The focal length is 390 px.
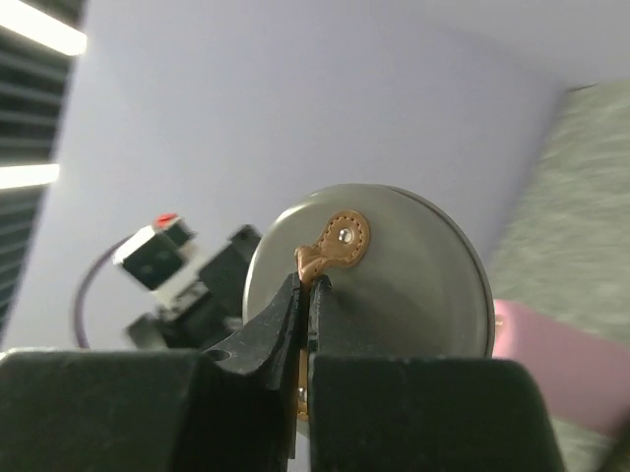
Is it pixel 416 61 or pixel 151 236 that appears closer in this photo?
pixel 151 236

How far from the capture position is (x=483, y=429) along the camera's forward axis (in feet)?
0.098

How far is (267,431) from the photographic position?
0.063m

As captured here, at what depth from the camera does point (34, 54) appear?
2.669 metres

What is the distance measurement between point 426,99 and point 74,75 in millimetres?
652

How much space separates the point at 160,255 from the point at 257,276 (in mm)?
187

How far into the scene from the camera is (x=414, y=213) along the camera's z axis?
134 mm

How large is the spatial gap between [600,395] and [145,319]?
0.442 m

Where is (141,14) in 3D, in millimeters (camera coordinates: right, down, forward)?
(-321, -390, 679)

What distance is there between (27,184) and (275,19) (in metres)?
3.076

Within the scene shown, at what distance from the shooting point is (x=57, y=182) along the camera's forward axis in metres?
0.733

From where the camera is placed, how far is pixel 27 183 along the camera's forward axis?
2.896m

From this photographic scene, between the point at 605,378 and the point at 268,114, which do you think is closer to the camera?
the point at 605,378

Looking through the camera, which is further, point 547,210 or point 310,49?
point 310,49

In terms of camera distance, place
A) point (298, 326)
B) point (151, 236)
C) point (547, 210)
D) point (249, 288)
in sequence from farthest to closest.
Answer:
point (547, 210)
point (151, 236)
point (249, 288)
point (298, 326)

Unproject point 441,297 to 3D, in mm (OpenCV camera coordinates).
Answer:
(38, 21, 125)

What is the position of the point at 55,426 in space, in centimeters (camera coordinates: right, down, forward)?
(-2.1, 1.5, 3.0)

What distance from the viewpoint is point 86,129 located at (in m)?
0.717

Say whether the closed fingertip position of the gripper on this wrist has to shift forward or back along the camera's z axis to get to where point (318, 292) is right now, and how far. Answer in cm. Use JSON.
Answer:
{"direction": "back", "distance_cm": 3.0}

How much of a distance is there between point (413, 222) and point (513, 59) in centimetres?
74.7

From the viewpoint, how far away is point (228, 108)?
72.0 centimetres

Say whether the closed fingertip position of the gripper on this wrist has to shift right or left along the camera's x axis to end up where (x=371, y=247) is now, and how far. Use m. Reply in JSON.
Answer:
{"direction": "right", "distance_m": 0.023}

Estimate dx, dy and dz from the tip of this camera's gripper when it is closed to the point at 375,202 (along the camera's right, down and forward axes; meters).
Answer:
(0.025, -0.030, -0.006)

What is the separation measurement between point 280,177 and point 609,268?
541 mm

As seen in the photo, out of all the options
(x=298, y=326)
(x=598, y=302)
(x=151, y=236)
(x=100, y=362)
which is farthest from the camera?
(x=598, y=302)

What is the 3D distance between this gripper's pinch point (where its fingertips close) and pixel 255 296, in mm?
33

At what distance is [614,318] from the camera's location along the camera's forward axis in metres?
0.462
